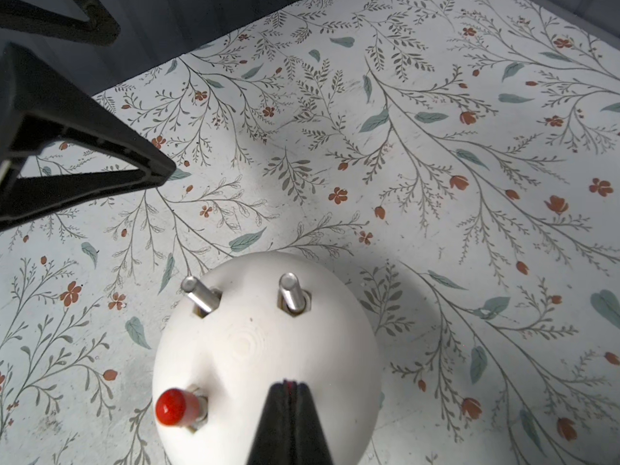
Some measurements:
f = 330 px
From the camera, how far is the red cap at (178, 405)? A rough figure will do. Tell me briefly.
It's about 0.11 m away.

